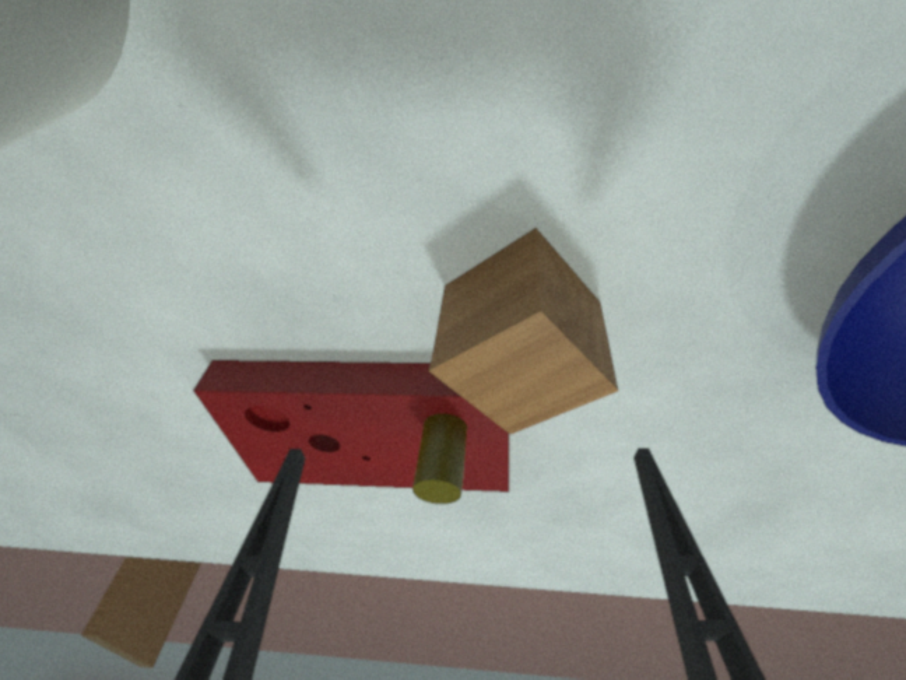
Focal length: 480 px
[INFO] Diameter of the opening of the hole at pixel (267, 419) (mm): 21
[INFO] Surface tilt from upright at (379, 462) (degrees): 90
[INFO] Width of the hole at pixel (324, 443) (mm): 16
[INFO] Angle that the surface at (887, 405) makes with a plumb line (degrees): 36
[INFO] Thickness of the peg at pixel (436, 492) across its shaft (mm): 20
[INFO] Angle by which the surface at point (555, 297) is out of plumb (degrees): 0
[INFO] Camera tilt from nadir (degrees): 46
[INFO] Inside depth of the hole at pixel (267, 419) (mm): 5
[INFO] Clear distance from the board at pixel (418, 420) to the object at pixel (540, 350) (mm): 10
